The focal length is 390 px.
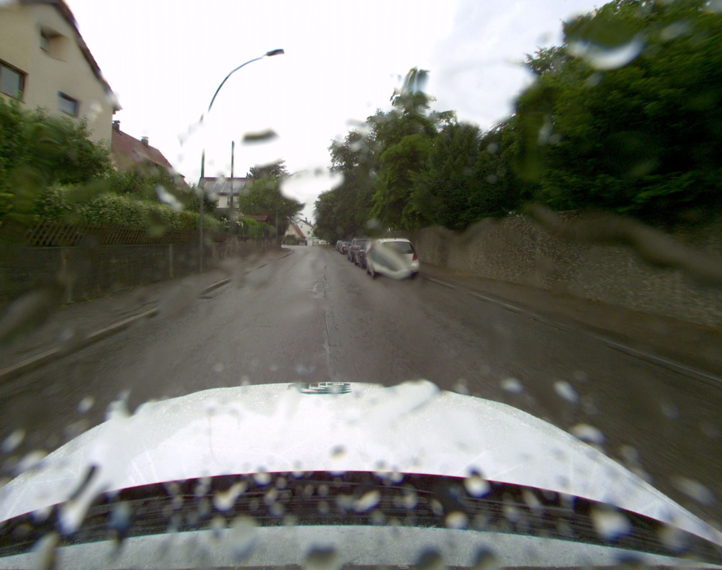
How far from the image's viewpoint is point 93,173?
13.3 m

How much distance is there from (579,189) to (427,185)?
9.44 metres

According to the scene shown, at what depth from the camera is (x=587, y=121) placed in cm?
728

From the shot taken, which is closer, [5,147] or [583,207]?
[5,147]

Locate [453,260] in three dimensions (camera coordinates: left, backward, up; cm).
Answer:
(-431, -1927, 125)

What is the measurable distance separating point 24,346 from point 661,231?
10.9 m

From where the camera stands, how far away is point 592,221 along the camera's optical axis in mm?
9872

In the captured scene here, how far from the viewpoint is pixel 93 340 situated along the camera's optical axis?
5634mm

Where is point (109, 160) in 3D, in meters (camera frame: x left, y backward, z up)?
(11.13, -15.25, 5.34)

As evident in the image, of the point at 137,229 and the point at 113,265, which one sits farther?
the point at 137,229

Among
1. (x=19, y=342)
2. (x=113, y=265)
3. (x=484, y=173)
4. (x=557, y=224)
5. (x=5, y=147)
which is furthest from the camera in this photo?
(x=484, y=173)

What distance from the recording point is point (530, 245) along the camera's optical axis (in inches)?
492

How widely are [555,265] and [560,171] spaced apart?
12.5 ft

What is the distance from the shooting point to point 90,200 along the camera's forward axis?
8930mm

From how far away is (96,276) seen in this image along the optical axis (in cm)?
899

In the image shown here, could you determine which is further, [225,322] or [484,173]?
[484,173]

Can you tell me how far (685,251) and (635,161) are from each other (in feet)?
5.88

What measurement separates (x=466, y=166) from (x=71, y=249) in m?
13.6

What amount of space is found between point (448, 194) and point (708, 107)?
1055 centimetres

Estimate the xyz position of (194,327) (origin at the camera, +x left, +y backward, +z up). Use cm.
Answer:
(298, -667, -75)

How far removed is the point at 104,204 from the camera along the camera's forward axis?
31.2ft

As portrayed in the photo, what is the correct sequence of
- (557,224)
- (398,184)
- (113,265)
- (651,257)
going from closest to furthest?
(651,257)
(113,265)
(557,224)
(398,184)

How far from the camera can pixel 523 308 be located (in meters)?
8.30
